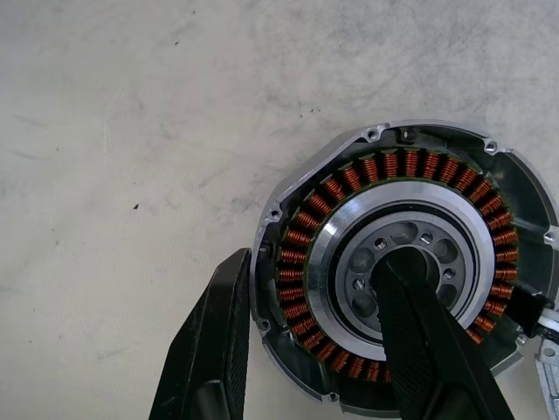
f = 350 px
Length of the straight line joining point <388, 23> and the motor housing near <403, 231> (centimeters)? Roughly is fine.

about 8 cm

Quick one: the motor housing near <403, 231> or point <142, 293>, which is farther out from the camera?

point <142, 293>

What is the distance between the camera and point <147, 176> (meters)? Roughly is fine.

about 0.11 m

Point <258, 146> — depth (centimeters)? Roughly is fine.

about 12 cm

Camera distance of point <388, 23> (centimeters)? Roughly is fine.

about 12 cm

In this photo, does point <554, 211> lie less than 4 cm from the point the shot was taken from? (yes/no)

no

